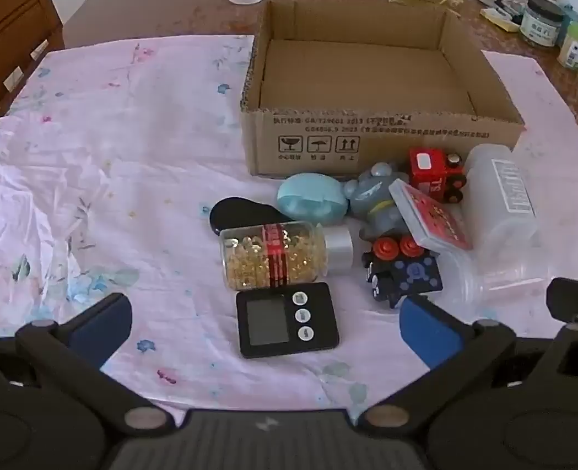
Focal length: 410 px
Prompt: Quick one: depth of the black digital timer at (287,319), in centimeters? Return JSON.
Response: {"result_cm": 28.8}

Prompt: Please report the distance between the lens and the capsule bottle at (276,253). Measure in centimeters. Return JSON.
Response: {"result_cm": 27.9}

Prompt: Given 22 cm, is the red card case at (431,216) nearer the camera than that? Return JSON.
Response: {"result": false}

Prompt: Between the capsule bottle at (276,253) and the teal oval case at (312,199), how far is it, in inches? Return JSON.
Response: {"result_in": 2.9}

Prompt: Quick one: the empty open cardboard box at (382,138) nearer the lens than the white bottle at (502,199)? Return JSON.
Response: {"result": false}

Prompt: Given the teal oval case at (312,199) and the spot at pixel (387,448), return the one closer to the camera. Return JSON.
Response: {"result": "spot at pixel (387,448)"}

